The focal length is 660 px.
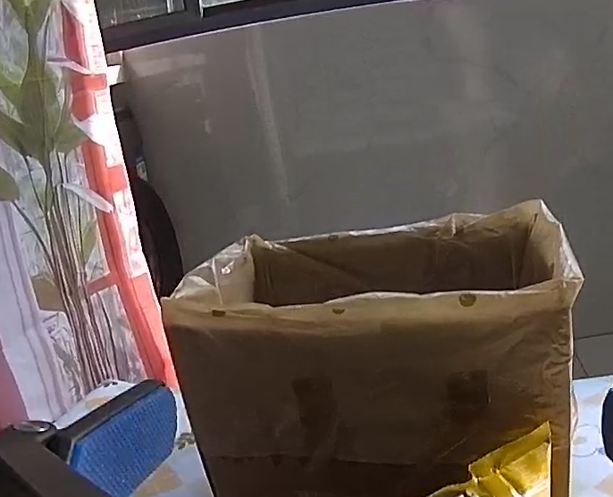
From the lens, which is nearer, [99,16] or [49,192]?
[49,192]

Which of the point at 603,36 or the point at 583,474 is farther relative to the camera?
the point at 603,36

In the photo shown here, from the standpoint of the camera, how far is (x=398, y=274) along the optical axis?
0.630 m

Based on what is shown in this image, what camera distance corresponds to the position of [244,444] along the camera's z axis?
511 millimetres

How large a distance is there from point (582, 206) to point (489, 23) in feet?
1.770

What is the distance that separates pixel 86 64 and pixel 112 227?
0.870 ft

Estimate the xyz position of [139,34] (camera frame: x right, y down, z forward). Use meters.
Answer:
(-0.480, -0.595, 1.778)

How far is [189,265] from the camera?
1.854 m

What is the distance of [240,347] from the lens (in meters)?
0.480

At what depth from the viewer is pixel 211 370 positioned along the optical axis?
497mm

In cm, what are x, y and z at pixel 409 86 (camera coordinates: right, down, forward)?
(25.6, -40.9, 163.3)

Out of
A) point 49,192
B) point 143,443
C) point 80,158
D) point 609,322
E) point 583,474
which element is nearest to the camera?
point 143,443

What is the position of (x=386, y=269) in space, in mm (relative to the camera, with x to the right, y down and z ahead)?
(76, 20, 633)

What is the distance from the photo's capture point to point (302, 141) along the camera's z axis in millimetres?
1716

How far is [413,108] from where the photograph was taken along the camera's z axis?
164.7 cm

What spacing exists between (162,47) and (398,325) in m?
1.469

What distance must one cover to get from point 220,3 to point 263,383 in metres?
1.528

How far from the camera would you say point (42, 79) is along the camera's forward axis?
0.895m

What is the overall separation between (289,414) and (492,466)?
158 mm

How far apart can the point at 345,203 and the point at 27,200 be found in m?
1.011

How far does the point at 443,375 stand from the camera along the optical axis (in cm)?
44.2

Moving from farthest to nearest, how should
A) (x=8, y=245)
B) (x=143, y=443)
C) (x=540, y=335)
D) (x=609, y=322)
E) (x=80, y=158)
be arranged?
(x=609, y=322) → (x=80, y=158) → (x=8, y=245) → (x=540, y=335) → (x=143, y=443)

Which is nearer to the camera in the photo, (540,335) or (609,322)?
(540,335)
